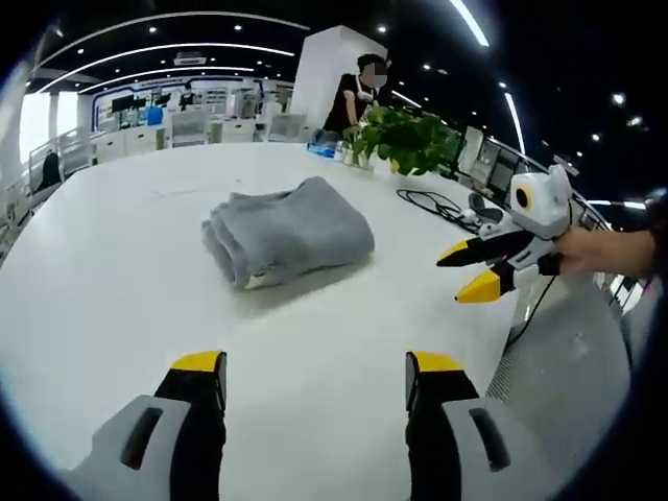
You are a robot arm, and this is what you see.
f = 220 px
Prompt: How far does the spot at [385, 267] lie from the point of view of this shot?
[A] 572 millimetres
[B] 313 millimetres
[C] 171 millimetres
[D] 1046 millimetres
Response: [B] 313 millimetres

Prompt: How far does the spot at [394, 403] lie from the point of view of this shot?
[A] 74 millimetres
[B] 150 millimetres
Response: [B] 150 millimetres

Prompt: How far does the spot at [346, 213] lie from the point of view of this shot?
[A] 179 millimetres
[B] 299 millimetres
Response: [B] 299 millimetres

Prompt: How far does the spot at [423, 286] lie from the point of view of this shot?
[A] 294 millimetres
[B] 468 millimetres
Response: [A] 294 millimetres

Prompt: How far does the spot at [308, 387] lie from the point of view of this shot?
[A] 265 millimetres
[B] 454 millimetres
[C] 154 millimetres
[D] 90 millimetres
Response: [C] 154 millimetres

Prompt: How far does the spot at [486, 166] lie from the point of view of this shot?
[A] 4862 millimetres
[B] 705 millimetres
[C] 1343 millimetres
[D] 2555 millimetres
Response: [A] 4862 millimetres

